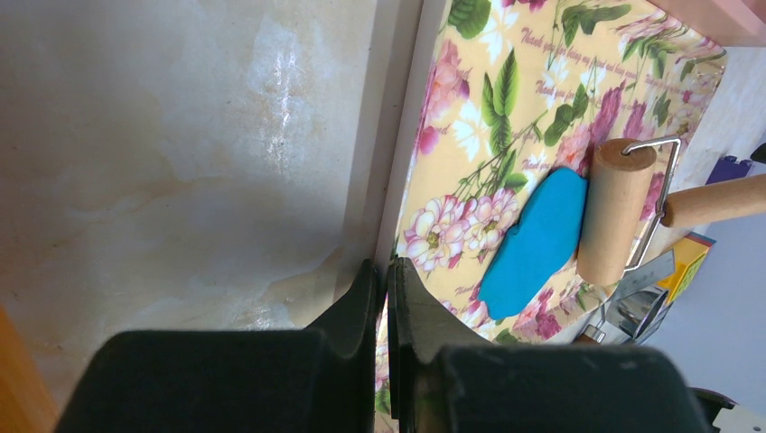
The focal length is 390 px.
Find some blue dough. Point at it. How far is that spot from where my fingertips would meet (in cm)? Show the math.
Where the fingertips would meet: pixel (389, 267), depth ≈ 14.9 cm
Blue dough: pixel (538, 247), depth ≈ 22.9 cm
Forward = object depth - fingertip depth = 22.9 - 14.9 = 8.0 cm
Right of the fingertips ≈ 8.8 cm
Down from the fingertips ≈ -0.1 cm
Total distance = sqrt(forward^2 + right^2 + down^2) = sqrt(8.0^2 + 8.8^2 + (-0.1)^2) = 11.9 cm
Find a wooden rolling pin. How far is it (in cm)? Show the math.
Location: (733, 198)
Edge pixels: (710, 185), (717, 220)
Size in pixels = sqrt((717 - 710)^2 + (220 - 185)^2) = 36 px
Real size ≈ 2.3 cm
Distance = focal length * real size / size in pixels = 390 * 2.3 / 36 = 24.9 cm
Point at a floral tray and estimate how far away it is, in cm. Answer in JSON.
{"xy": [565, 74], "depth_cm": 17.3}
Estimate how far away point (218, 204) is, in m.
0.104
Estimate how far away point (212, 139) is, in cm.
9.6
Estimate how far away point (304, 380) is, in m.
0.031
